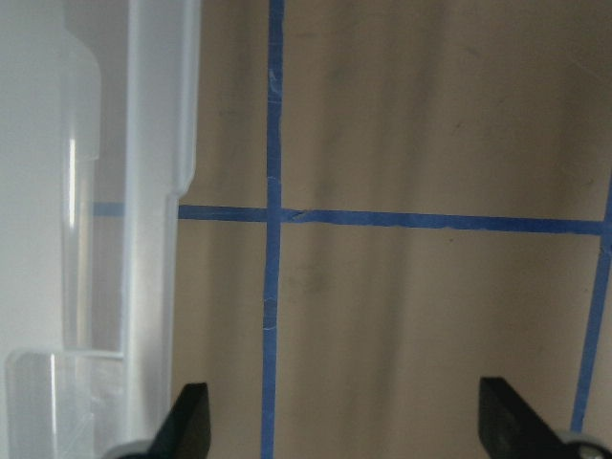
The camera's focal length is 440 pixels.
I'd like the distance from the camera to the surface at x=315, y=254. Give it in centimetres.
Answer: Close to 31.8 cm.
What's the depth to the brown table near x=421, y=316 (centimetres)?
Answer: Roughly 32.5 cm.
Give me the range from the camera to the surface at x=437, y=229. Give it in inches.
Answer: Around 12.4 in.
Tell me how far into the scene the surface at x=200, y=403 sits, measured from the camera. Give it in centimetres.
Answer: Depth: 13.3 cm.
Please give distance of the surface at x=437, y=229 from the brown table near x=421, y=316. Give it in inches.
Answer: Estimated: 2.6 in.
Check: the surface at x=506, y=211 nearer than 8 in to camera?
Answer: no
